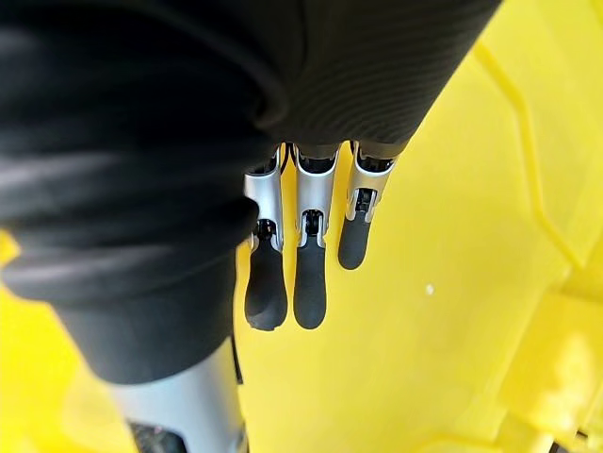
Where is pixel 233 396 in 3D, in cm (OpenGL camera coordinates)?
(-1.6, -4.1, -7.4)

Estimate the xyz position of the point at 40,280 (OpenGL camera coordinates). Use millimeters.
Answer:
(-42, -7, -47)

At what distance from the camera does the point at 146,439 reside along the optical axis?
2.53 inches

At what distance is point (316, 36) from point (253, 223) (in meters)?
0.037

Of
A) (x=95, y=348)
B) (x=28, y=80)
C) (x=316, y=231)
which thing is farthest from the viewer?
(x=316, y=231)

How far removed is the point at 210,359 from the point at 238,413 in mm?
24

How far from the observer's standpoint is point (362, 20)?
0.153 ft

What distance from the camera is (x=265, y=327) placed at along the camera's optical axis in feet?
0.382

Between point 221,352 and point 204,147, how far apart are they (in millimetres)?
47

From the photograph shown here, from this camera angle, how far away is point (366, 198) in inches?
4.82

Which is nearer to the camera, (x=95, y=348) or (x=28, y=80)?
(x=28, y=80)

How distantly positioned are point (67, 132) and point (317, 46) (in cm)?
4.2

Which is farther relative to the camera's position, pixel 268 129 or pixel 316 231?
pixel 316 231

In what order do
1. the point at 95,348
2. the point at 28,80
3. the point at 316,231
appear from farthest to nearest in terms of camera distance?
the point at 316,231 > the point at 95,348 > the point at 28,80

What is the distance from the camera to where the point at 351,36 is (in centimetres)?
5.0

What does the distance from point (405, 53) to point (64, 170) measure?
0.205 ft

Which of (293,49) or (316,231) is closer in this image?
(293,49)

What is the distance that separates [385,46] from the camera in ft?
0.173

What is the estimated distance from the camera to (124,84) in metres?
0.038

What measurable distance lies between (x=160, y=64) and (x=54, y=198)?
2.6cm

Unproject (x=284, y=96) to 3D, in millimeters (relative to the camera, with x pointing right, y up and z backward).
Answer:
(-2, 29, -58)

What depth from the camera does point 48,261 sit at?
48 mm

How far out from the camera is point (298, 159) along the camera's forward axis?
0.111 m
